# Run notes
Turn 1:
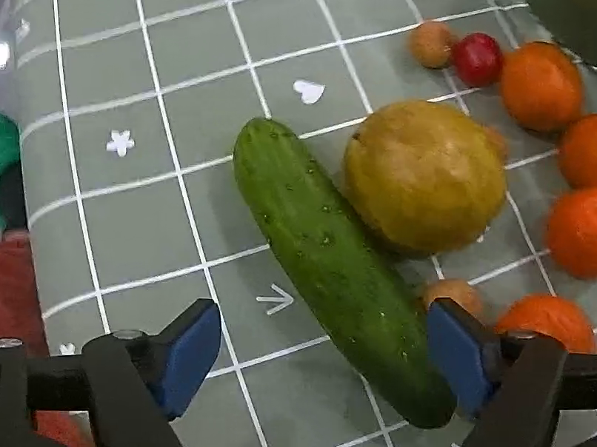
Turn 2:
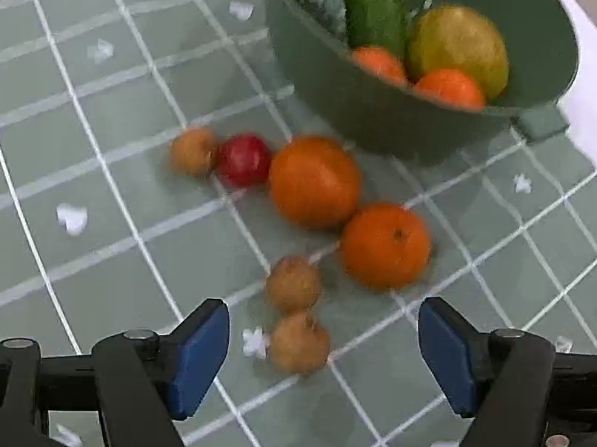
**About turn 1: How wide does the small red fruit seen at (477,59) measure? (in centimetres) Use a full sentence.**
A grasp on the small red fruit seen at (477,59) requires a jaw opening of about 2.8 cm.

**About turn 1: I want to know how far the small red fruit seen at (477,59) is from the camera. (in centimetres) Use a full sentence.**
The distance from the camera to the small red fruit seen at (477,59) is 27.1 cm.

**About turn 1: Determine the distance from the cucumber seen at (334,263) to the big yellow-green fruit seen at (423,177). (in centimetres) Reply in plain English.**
Straight-line distance, the cucumber seen at (334,263) to the big yellow-green fruit seen at (423,177): 4.7 cm.

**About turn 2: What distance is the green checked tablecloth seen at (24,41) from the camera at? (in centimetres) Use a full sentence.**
Measured from the camera, the green checked tablecloth seen at (24,41) is 28.9 cm away.

